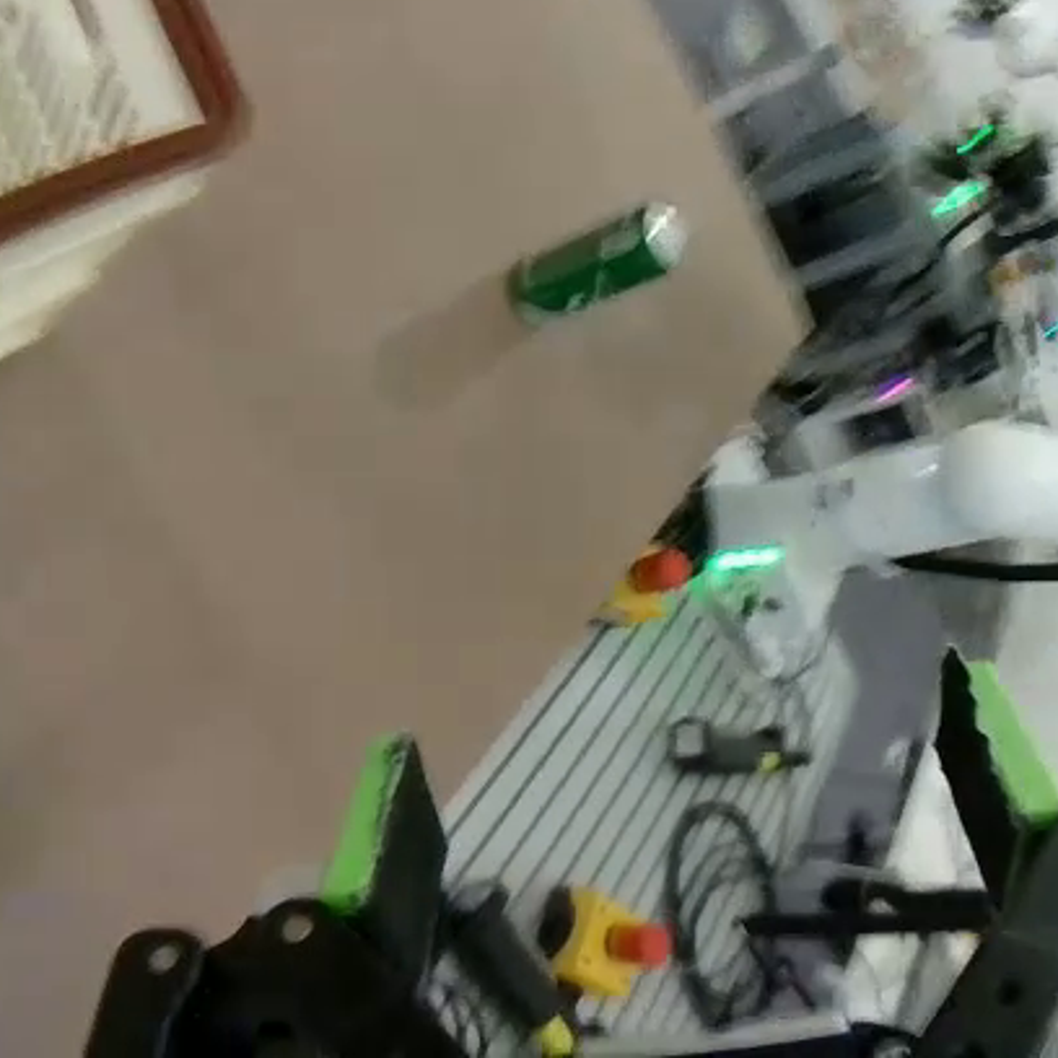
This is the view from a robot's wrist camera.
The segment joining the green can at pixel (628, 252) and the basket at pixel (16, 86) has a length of 40 cm.
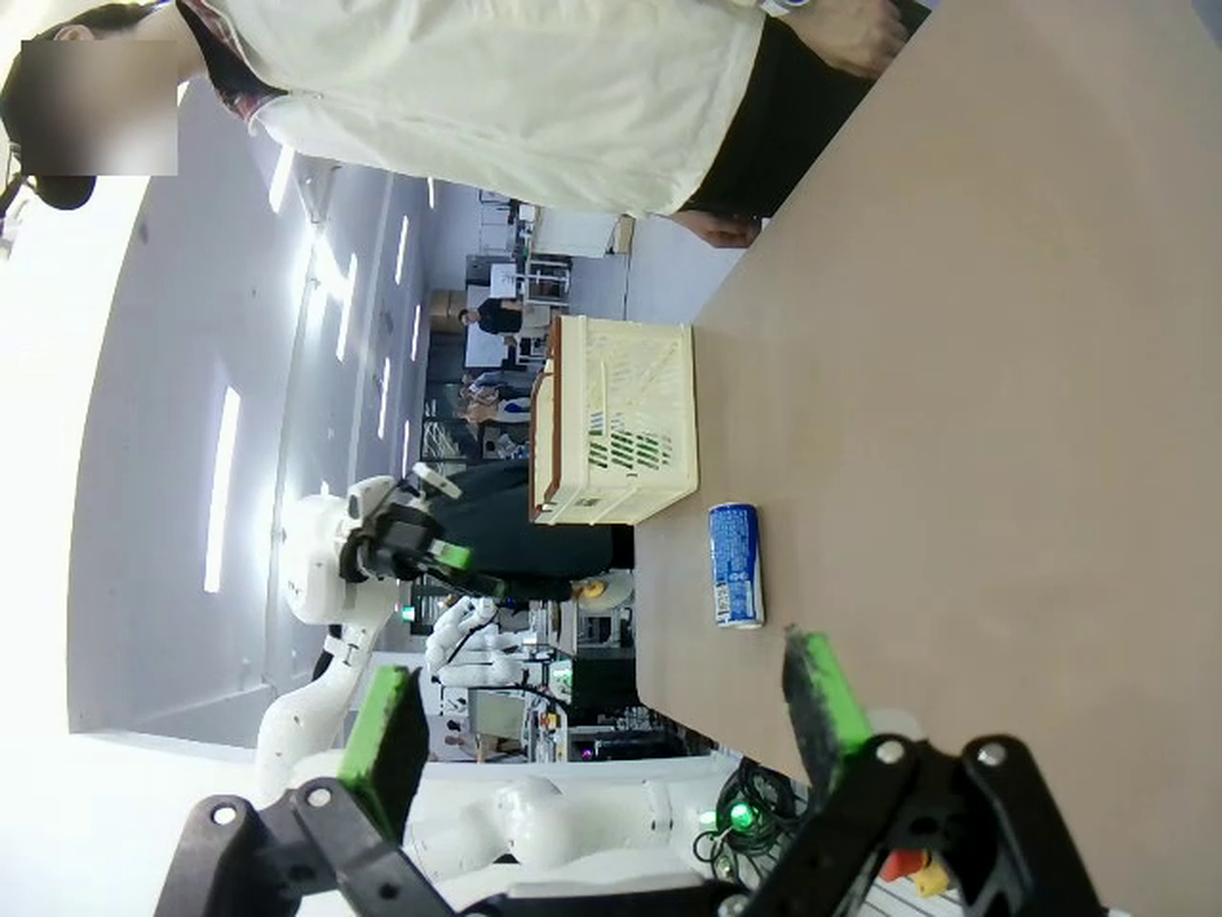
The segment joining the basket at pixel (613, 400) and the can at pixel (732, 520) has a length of 29 cm.
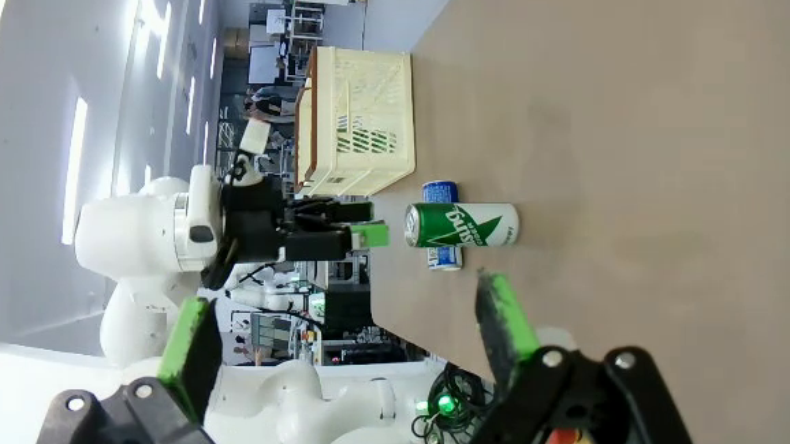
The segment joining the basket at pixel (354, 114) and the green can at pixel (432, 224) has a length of 43 cm.
